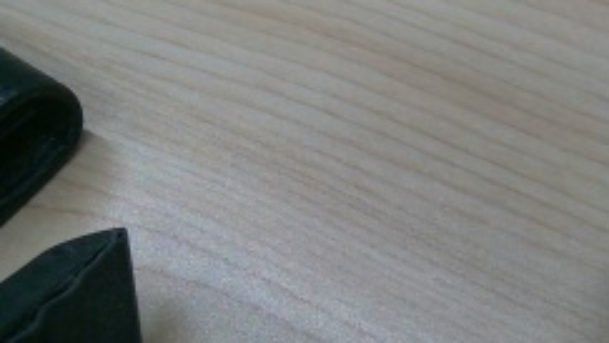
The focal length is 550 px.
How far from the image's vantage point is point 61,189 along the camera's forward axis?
116mm

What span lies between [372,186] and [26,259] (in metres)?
0.069

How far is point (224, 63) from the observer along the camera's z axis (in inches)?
5.09

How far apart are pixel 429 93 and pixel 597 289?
0.175ft

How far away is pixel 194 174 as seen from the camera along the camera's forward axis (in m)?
0.115

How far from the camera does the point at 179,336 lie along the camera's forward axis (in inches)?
3.83

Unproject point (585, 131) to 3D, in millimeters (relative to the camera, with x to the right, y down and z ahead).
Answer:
(60, -9, 112)

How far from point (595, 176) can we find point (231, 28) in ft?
0.290

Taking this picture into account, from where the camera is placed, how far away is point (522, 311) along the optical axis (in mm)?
94

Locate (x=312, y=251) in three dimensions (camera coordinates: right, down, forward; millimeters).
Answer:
(2, 15, 103)

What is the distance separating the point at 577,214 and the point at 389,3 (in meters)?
0.068

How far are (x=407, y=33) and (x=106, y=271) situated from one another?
8.7 centimetres

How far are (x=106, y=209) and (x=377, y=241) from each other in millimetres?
54

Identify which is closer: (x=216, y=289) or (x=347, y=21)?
(x=216, y=289)

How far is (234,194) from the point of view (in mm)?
111

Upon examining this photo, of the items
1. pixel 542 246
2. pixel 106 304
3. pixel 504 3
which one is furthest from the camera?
pixel 504 3

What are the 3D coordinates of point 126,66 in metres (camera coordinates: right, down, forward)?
(-0.040, -0.024, 0.131)

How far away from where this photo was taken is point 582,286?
9.5 centimetres

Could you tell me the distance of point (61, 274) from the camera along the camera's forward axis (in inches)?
2.83

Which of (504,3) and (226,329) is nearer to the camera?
(226,329)

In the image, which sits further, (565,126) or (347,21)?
(347,21)

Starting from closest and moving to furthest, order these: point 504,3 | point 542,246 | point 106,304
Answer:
point 106,304 → point 542,246 → point 504,3

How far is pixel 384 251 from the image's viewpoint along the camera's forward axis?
10.2 centimetres
